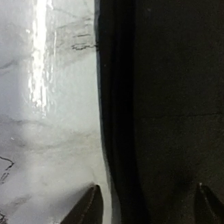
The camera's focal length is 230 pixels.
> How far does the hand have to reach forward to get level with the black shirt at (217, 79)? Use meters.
0.04
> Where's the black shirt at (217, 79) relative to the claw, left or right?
right
